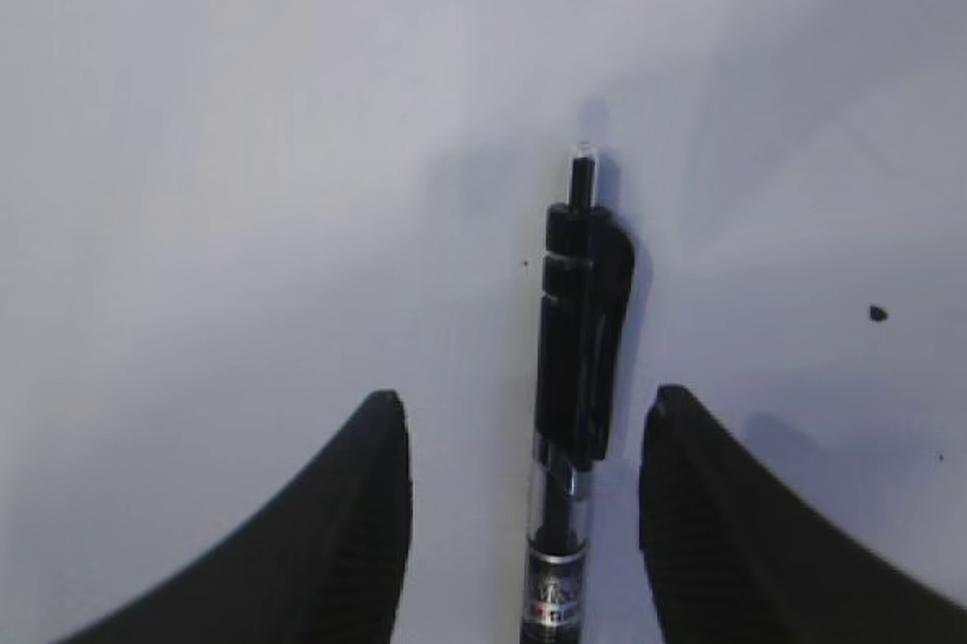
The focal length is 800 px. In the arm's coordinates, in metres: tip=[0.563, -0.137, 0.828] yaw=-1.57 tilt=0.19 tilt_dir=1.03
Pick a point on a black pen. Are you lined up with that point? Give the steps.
Black pen: at (576, 374)
Spot straight below the gripper: (539, 339)
Error right in the picture ≈ 0.007 m
Error up in the picture ≈ -0.006 m
Picture right, in the arm's axes = (cos(yaw), sin(yaw)) = (cos(-1.57), sin(-1.57)) = (0.001, -1.000)
Picture up, in the arm's axes = (-sin(yaw), cos(yaw)) = (1.000, 0.001)
Move = error right × picture right + error up × picture up = 0.007 × (0.001, -1.000) + (-0.006) × (1.000, 0.001) = (-0.006, -0.007) m
Target = tip + move = (0.563, -0.137) + (-0.006, -0.007) = (0.557, -0.144) m
Distance to move = √((-0.006)² + (-0.007)²) = 0.009 m
Lined up (within 0.02 m)? 0.009 < 0.02, so yes
